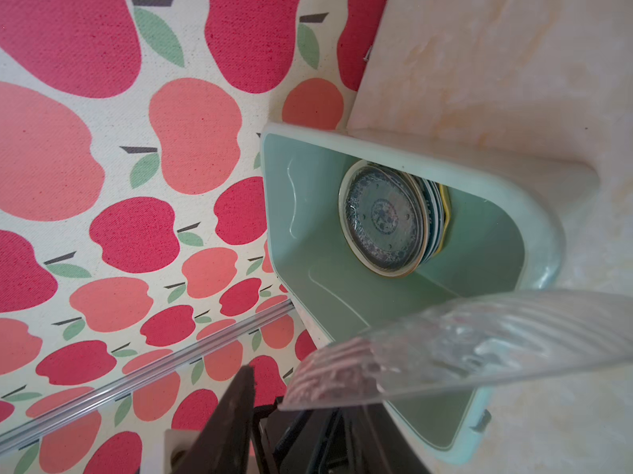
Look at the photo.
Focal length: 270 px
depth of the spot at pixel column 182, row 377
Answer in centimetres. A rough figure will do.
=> 81 cm
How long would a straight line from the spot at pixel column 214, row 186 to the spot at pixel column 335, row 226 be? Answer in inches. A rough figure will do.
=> 10 in
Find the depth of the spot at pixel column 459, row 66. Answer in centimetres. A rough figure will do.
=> 33 cm
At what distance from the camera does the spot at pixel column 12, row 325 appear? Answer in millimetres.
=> 447 mm
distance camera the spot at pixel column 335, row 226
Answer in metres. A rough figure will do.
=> 0.53 m
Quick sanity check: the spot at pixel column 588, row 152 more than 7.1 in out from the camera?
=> yes
